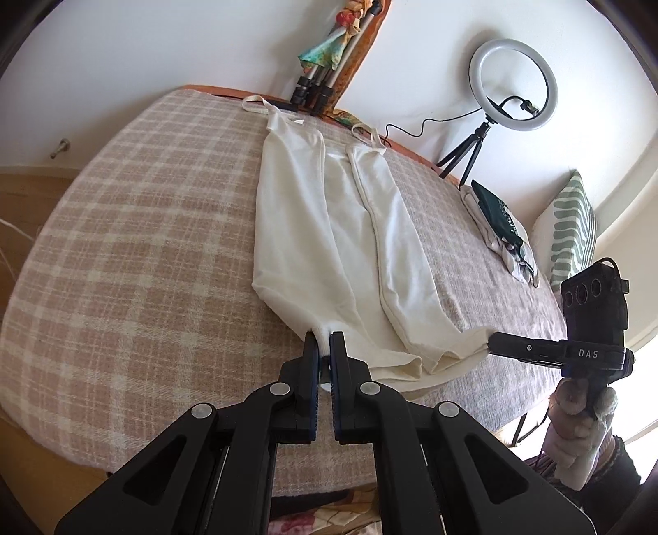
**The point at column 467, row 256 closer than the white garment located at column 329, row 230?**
no

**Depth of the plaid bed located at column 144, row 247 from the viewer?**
~17.3cm

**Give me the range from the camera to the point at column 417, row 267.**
~27.8cm

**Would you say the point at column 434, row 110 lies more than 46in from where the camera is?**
no

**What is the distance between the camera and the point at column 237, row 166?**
~27.1cm

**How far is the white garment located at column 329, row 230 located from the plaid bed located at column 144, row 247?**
~17.5cm

